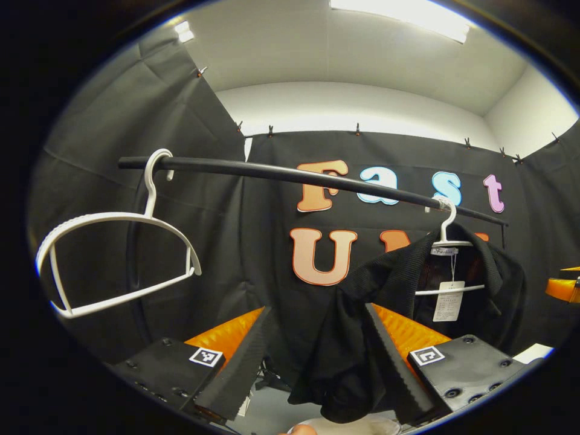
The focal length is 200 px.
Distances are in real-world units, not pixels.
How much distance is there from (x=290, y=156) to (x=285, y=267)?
2.437 feet

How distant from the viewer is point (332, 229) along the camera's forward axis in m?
0.874

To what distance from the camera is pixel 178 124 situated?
23.06 inches

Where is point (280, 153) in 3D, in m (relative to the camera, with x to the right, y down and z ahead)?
(-0.074, -0.469, 1.184)

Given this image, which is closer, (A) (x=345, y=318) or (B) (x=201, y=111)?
(A) (x=345, y=318)

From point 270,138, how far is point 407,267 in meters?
1.286

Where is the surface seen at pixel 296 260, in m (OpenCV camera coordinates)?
(0.030, 0.232, 0.894)

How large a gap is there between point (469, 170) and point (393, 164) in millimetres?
482

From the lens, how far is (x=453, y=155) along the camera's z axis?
78.2cm

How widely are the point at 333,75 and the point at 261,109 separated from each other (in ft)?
3.795

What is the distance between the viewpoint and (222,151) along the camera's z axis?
93.1 cm

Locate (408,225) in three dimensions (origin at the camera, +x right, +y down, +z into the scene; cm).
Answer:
(52.7, 4.0, 74.4)

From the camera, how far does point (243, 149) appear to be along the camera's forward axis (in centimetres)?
119.2

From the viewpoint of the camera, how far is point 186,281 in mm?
617

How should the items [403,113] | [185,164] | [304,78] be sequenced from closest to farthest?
[185,164] → [403,113] → [304,78]

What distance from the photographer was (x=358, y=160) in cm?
100.6

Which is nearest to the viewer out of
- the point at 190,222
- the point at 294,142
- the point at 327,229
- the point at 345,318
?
the point at 345,318

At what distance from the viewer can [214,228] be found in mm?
840

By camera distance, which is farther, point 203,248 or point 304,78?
point 304,78

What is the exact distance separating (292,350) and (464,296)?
38.44 inches

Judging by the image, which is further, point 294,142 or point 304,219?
point 294,142

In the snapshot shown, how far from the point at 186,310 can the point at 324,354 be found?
55.1 centimetres

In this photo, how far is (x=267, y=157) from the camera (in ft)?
3.912
